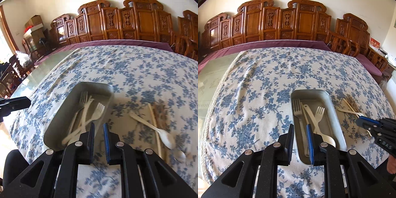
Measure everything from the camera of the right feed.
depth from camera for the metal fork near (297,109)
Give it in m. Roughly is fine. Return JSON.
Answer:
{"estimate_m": 0.29}
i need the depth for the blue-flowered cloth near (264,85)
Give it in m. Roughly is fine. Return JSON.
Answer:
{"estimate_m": 0.36}
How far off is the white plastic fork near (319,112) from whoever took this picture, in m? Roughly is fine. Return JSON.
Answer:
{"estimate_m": 0.29}
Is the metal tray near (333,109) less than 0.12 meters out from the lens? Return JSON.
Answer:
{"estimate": false}
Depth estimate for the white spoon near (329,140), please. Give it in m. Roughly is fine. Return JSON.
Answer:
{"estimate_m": 0.23}
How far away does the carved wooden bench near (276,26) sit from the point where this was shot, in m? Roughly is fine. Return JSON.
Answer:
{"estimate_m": 0.93}
